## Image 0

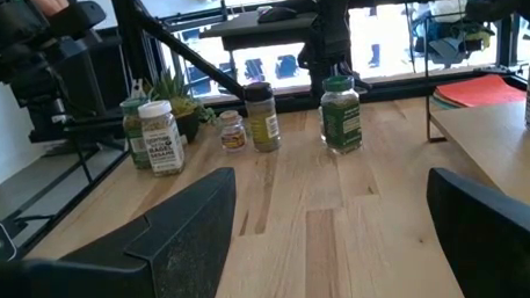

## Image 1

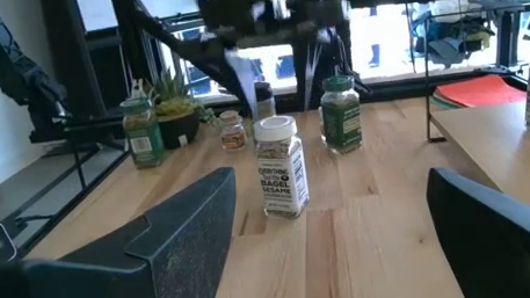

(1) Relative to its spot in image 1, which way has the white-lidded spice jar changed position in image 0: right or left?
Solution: left
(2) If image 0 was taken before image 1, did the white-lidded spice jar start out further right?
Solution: no
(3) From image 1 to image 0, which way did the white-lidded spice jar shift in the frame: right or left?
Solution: left
